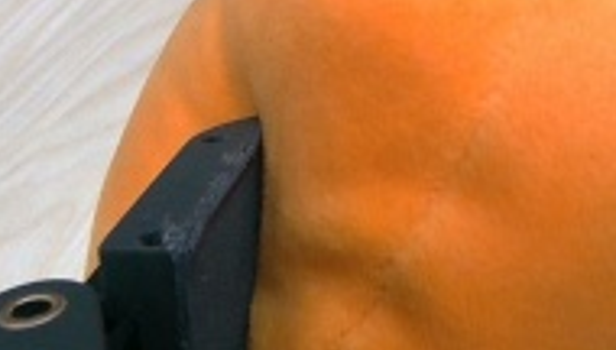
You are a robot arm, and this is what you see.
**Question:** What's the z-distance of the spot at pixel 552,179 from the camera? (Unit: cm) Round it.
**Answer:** 7

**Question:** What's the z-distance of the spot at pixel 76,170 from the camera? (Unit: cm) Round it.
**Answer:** 22

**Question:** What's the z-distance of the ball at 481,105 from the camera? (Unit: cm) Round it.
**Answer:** 7

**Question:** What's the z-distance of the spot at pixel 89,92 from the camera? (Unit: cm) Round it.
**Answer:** 25

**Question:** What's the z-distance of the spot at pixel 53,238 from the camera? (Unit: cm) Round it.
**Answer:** 21

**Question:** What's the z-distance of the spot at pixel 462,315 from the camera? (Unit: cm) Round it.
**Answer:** 7

